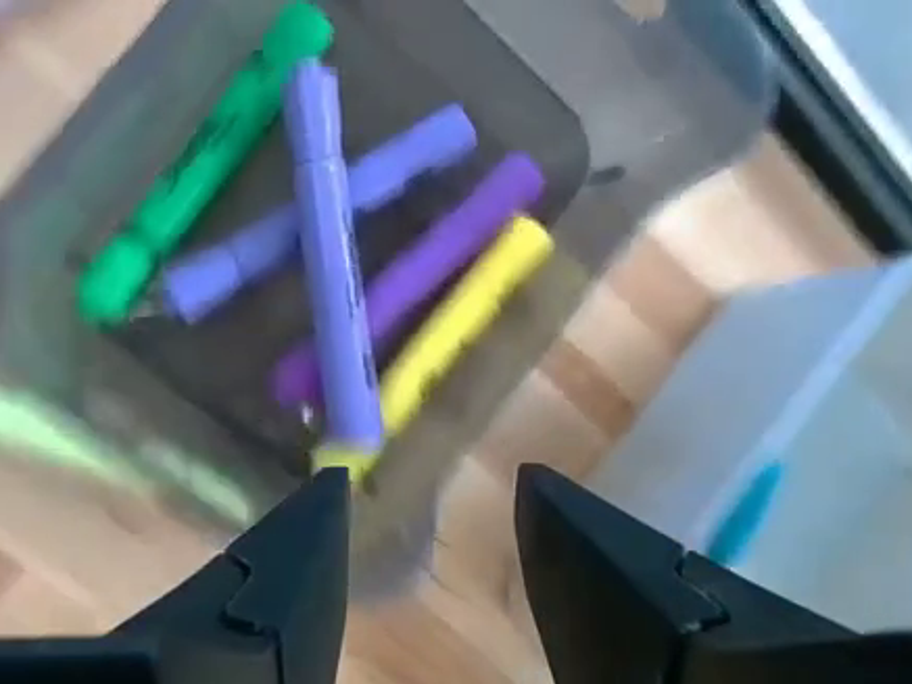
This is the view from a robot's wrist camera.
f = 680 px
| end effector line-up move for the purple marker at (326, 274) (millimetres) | left: 26 and up: 12 |
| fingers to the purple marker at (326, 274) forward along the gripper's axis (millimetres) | 108 |
